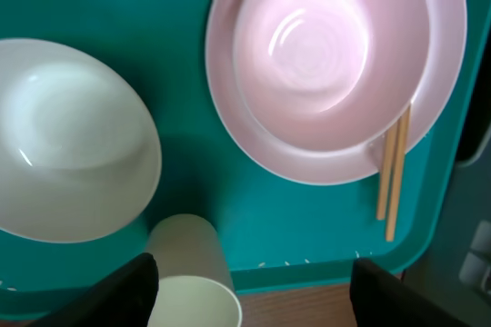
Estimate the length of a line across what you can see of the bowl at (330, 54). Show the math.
Actual span ≈ 12.0 cm
Opposite edges: (235, 75), (421, 75)
Apparent span = 421 - 235 = 186 px
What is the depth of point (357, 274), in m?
0.090
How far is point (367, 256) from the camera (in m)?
0.299
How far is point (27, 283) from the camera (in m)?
0.245
